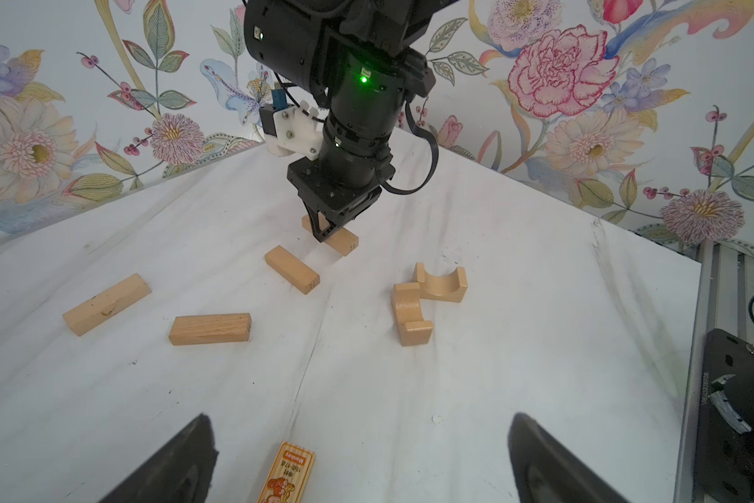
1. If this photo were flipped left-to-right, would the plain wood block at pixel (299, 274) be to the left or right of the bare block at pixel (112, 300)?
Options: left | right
left
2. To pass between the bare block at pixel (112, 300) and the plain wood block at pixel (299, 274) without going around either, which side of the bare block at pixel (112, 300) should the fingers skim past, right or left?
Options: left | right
right
